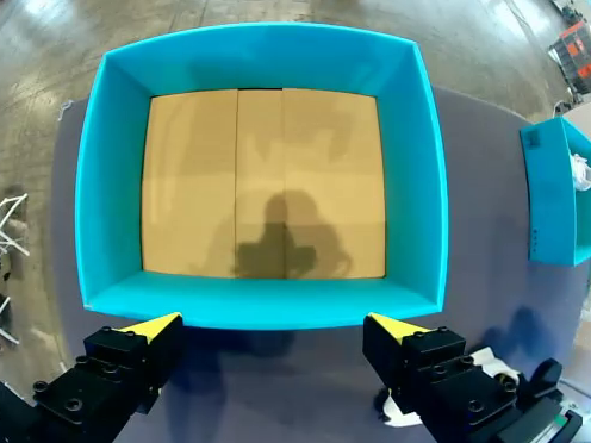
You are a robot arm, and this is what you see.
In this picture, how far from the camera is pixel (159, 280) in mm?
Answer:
It's 288 millimeters away.
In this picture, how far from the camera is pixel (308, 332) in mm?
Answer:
It's 345 millimeters away.
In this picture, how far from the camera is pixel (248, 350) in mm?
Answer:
It's 337 millimeters away.
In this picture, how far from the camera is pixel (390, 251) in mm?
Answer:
It's 337 millimeters away.
